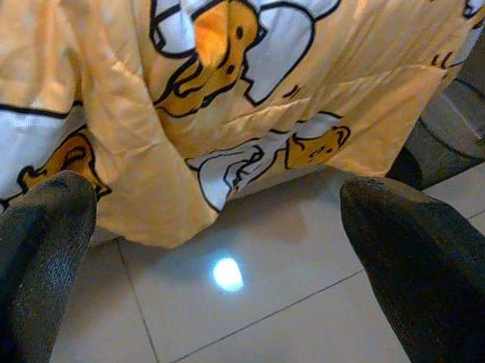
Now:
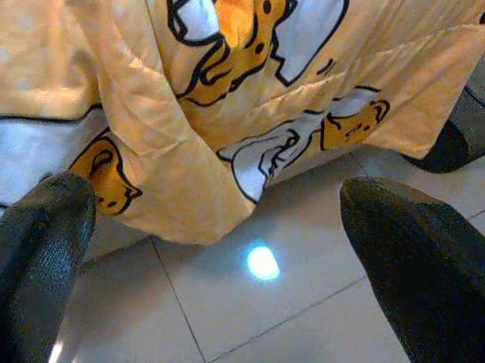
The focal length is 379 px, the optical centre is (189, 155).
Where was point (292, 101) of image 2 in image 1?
[259, 120]
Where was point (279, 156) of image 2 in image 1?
[244, 169]
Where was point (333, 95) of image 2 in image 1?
[297, 118]
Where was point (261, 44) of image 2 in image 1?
[232, 65]
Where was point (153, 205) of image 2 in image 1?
[121, 204]
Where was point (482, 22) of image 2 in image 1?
[434, 64]
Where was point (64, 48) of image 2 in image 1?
[54, 45]
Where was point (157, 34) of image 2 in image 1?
[140, 41]
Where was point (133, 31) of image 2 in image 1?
[118, 36]
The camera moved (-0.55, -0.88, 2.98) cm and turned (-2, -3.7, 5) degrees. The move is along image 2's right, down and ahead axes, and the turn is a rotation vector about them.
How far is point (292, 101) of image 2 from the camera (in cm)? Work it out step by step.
In image 1: (259, 120)
Lens distortion: small
Without the rotation = (259, 120) rotated by (2, 3.7, -5) degrees = (281, 99)
Disparity in x = 281 - 292 = -11 px
Pixels from centre = 281 - 189 = 92 px
Depth = (focal length * move right - pixels from centre * move ahead) / disparity = (379 * (-0.55) - 92 * 2.98) / (-11) = (-208.45 - 274.16) / (-11) = -482.61 / (-11) = 43.9 cm
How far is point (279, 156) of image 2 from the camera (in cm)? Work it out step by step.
In image 1: (244, 169)
Lens distortion: small
Without the rotation = (244, 169) rotated by (2, 3.7, -5) degrees = (270, 150)
Disparity in x = 270 - 279 = -9 px, too small to triangulate
Depth by eye ≈ 53.4 cm
